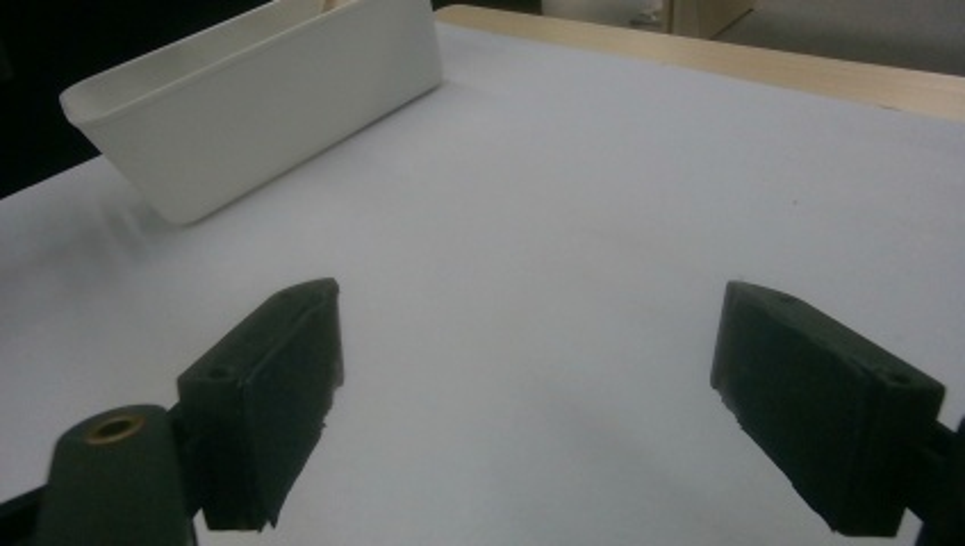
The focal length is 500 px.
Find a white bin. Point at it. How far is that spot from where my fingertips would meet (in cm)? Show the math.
Where the fingertips would meet: at (520, 301), depth ≈ 11.2 cm
White bin: at (210, 114), depth ≈ 33.6 cm
Ahead = object depth - fingertip depth = 33.6 - 11.2 = 22.4 cm
Right of the fingertips ≈ -19.4 cm
Down from the fingertips ≈ -11.5 cm
Distance = √(ahead² + right² + down²) = √(22.4² + (-19.4)² + (-11.5)²) = 31.8 cm
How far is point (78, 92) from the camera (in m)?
0.352
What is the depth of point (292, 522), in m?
0.199
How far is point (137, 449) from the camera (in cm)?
5.8
